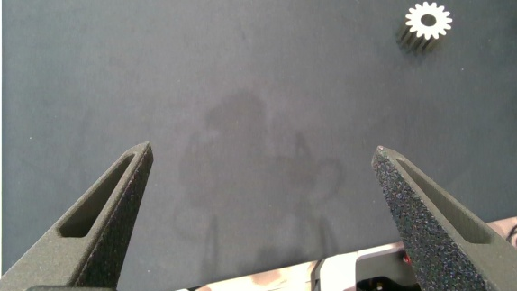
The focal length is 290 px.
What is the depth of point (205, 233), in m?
0.283
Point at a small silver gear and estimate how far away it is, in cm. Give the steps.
Pixel: (428, 22)
Edges: (406, 19), (444, 35)
Size in pixels = sqrt((444 - 406)**2 + (35 - 19)**2) = 41 px
Physical size ~ 3.8 cm
Distance = focal length * physical size / size in pixels = 290 * 3.8 / 41 = 26.9 cm
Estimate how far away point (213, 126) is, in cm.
30.6
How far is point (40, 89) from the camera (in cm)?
33.8
